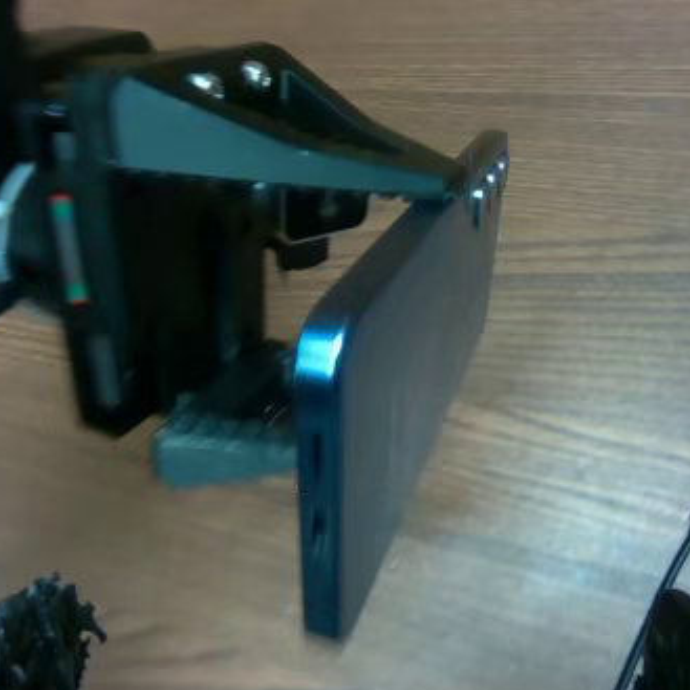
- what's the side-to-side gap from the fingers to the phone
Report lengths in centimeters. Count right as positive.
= 0.4
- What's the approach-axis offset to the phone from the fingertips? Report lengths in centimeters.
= 4.5
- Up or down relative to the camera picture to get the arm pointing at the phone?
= up
